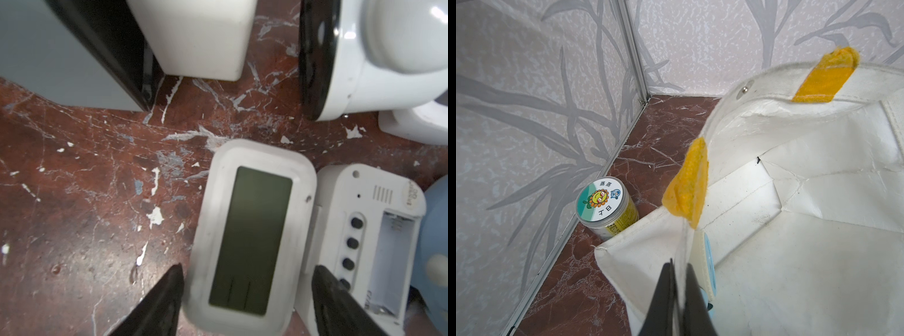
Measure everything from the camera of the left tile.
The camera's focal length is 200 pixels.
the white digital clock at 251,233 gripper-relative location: Right: 0.2 centimetres, up: 1.4 centimetres, forward: 1.0 centimetres
